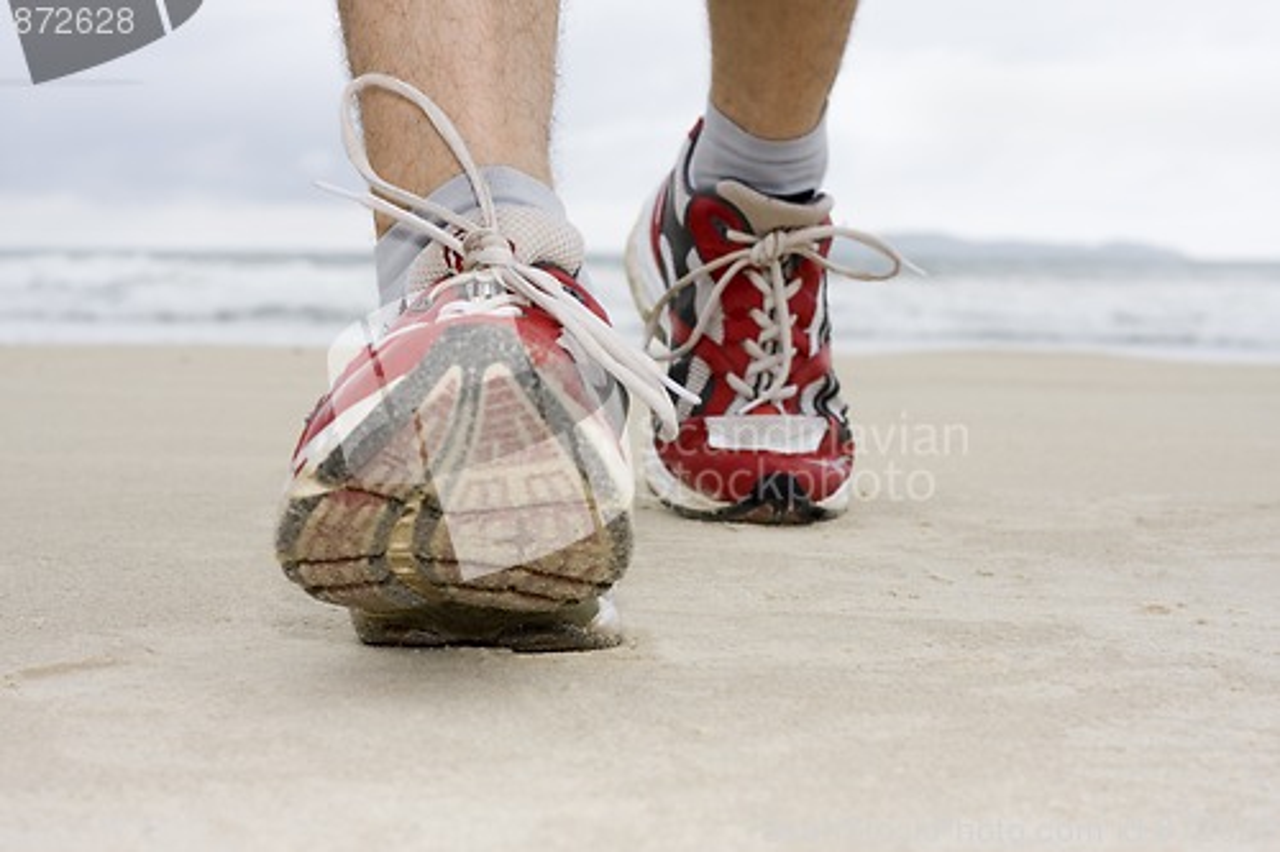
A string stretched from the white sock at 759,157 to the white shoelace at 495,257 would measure 0.384 meters.
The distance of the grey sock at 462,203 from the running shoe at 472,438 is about 0.157 meters.
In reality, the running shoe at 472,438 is 0.121 meters wide.
